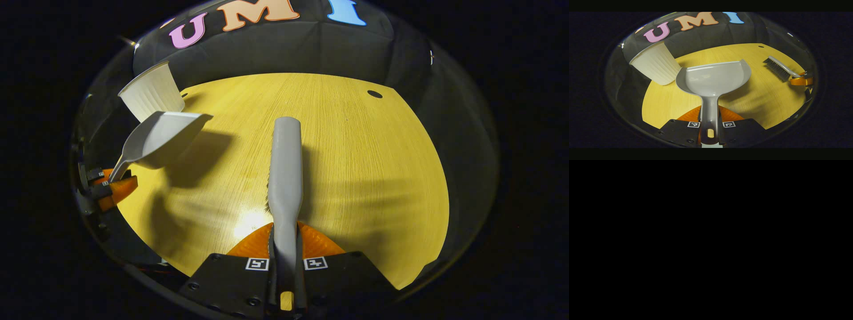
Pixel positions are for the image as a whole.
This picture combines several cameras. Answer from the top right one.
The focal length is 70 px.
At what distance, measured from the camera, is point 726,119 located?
0.086 meters

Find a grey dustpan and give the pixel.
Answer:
(713,79)

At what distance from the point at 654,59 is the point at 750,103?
1.243 ft

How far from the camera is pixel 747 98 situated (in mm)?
184

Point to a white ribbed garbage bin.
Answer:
(655, 64)

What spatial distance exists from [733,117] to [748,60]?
0.343 meters

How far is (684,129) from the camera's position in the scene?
0.055 meters

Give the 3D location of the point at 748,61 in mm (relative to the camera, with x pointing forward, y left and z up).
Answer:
(317, -198, 118)

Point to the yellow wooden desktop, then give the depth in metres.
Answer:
(764,98), 0.166 metres

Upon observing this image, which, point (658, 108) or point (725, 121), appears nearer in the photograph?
point (725, 121)

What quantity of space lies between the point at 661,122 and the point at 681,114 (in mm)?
103

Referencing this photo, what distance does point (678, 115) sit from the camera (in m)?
0.192

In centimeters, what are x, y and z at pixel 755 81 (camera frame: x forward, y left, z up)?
(21.9, -16.2, -0.2)

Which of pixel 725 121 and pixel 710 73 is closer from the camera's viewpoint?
pixel 725 121

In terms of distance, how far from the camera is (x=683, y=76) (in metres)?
0.211

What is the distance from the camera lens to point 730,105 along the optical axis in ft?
0.609

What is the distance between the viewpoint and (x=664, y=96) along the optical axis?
0.272m

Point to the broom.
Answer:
[778, 67]

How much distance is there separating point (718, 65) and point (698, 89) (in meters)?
0.104

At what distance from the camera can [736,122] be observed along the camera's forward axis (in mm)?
69

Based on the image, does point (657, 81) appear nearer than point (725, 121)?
No
